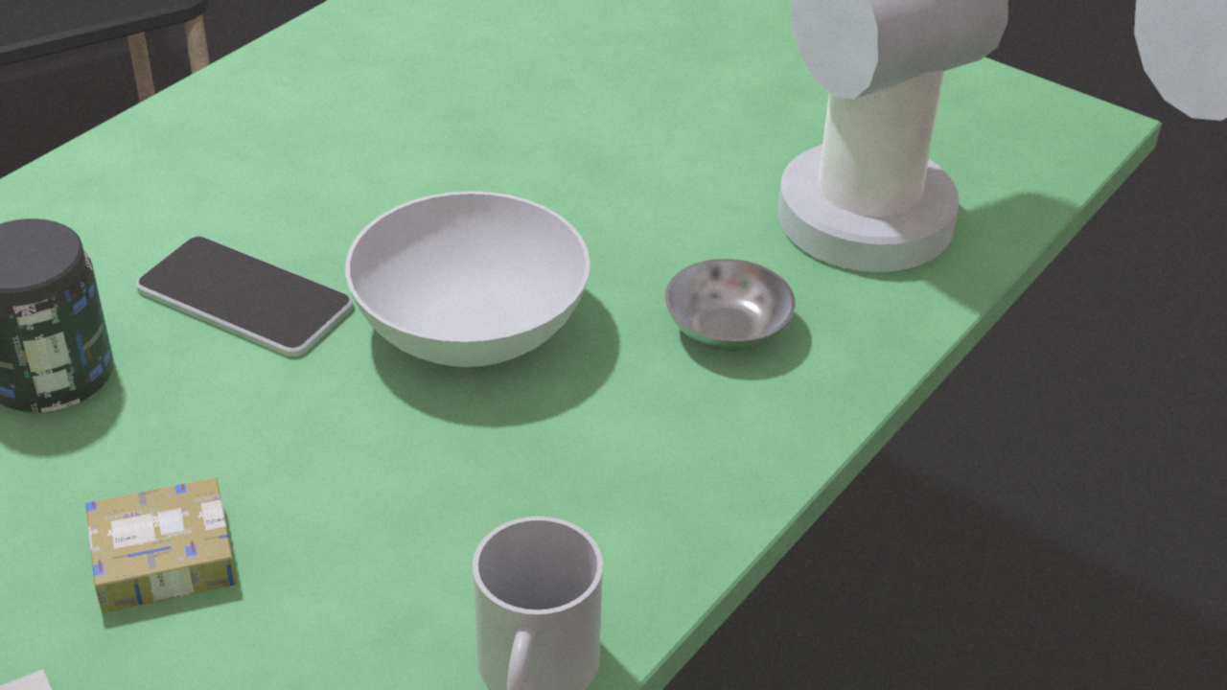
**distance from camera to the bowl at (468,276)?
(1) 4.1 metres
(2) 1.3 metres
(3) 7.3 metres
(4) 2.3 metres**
2

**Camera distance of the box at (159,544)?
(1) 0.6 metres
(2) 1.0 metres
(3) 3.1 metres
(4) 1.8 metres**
2

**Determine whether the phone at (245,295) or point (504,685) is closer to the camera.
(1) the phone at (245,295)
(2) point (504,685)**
2

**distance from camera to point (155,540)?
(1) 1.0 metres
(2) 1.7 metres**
1

